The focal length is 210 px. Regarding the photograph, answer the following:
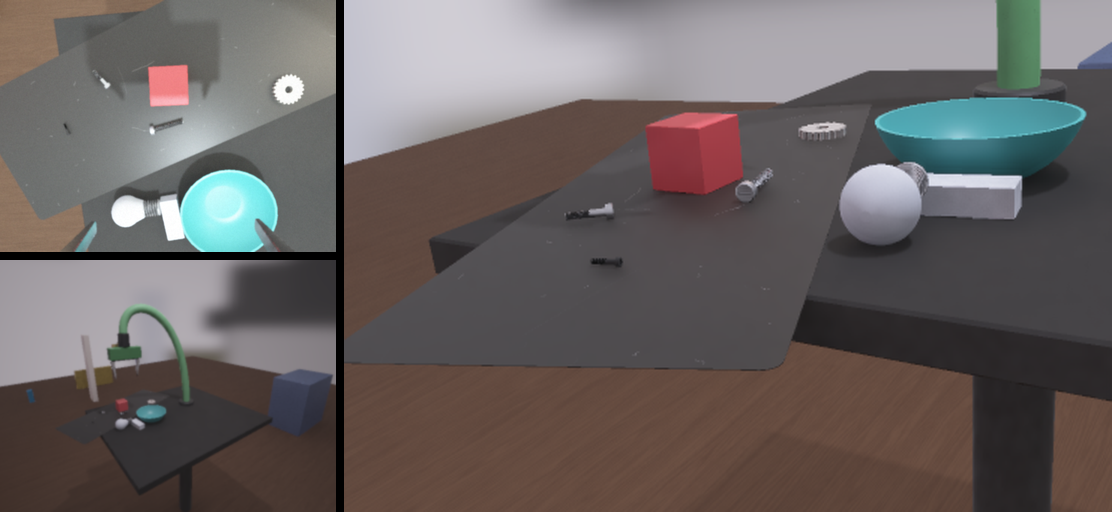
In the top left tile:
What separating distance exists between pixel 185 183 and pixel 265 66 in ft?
0.754

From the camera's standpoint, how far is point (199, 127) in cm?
34.4

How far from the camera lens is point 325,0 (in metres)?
0.302

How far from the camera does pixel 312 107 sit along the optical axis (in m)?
0.329

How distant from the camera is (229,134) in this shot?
13.50 inches

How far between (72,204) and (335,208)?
460mm

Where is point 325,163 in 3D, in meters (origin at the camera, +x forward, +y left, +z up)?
(0.342, -0.262, -0.064)

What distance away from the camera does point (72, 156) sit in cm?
36.5

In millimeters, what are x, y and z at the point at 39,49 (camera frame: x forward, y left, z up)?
(1158, 701, 419)

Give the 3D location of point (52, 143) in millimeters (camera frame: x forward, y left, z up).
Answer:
(363, 199, -30)

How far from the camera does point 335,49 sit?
0.312m

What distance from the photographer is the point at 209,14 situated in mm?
315

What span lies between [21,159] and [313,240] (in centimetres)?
53.6

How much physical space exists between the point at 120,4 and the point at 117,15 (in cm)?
91.7

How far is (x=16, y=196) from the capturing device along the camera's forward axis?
51.67 inches

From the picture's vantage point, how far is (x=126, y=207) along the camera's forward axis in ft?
1.082

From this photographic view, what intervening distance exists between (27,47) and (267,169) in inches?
52.63
